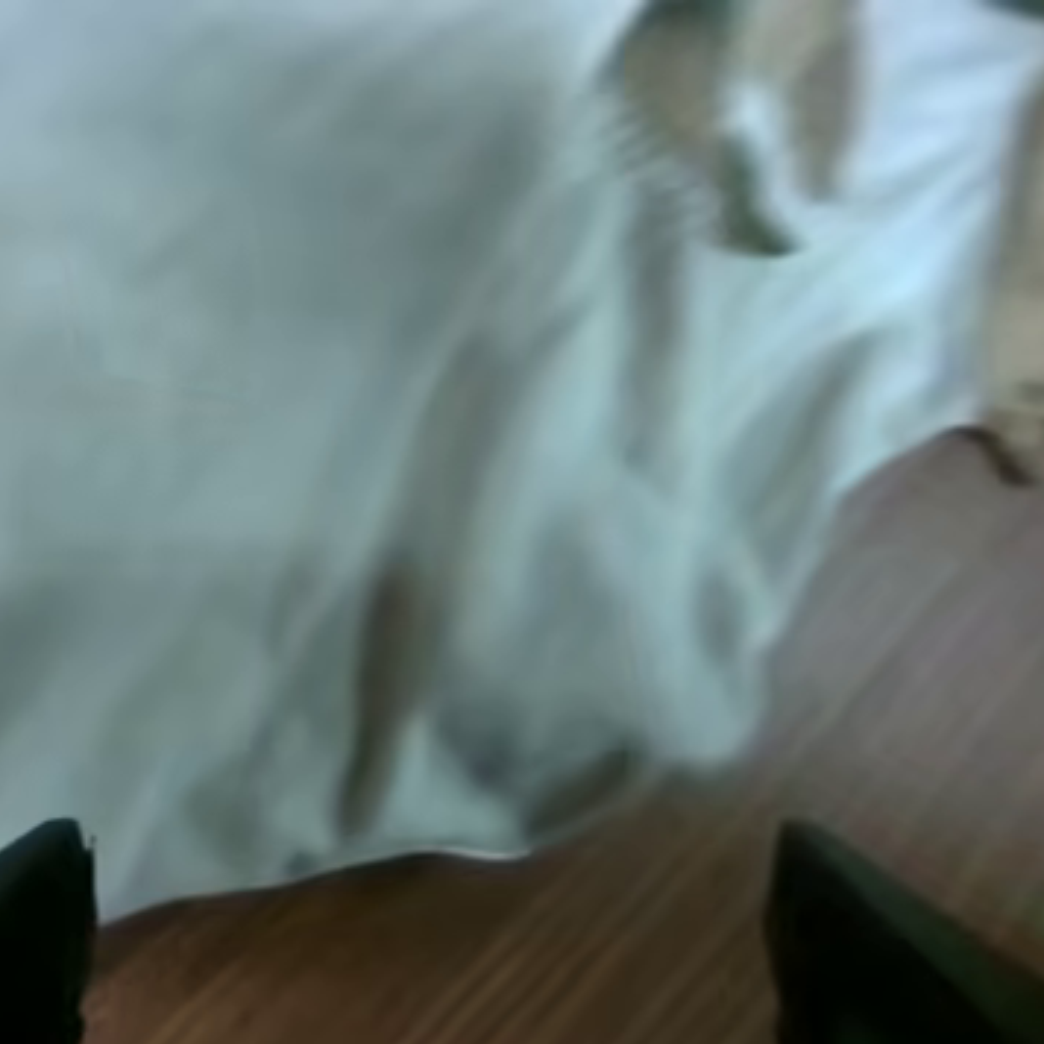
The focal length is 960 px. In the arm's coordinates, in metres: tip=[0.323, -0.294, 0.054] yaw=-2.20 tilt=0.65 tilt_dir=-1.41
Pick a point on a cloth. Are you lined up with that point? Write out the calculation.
Cloth: pixel (282, 397)
Where the gripper would land if it went straight down: (241, 732)
Gap right in the image ≈ 0.006 m
Gap up in the image ≈ 0.054 m
Image right, in the arm's axes = (cos(yaw), sin(yaw)) = (cos(-2.20), sin(-2.20)) = (-0.589, -0.808)
Image up, in the arm's axes = (-sin(yaw), cos(yaw)) = (0.808, -0.589)
Move = gap right × image right + gap up × image up = 0.006 × (-0.589, -0.808) + 0.054 × (0.808, -0.589) = (0.040, -0.037) m
Goal = tip + move = (0.323, -0.294) + (0.040, -0.037) = (0.363, -0.331) m
Distance to move = √(0.040² + (-0.037)²) = 0.054 m
Lined up (within 0.02 m)? 0.054 ≥ 0.02, so no
